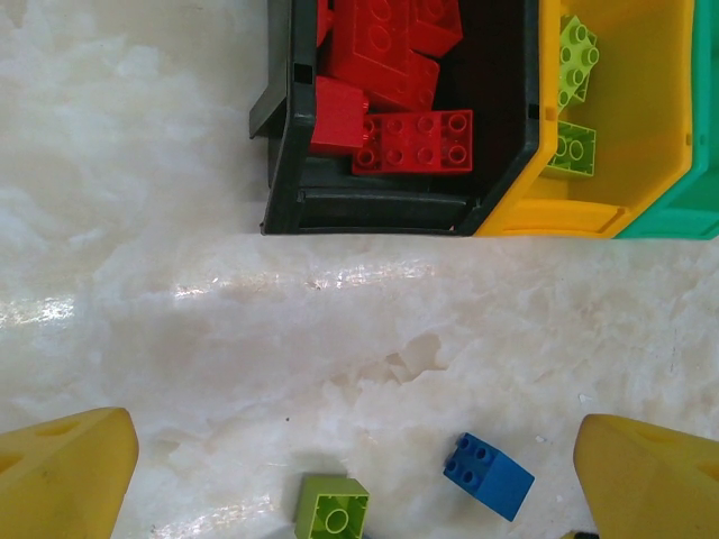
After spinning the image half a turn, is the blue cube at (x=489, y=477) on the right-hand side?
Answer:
no
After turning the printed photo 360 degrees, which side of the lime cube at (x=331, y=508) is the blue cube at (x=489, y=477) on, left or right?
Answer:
right
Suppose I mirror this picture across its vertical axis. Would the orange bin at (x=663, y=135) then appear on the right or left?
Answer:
left
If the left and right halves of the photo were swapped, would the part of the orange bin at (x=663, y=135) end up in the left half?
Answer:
yes
